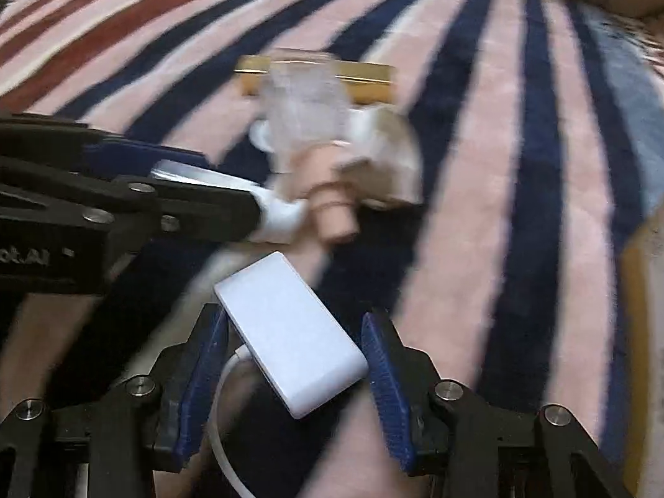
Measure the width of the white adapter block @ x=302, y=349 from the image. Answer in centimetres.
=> 2.7 centimetres
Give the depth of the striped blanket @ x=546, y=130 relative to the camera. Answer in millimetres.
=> 193 millimetres
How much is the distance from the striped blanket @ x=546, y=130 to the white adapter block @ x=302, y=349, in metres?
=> 0.200 metres
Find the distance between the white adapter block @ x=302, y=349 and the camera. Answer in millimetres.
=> 109 millimetres
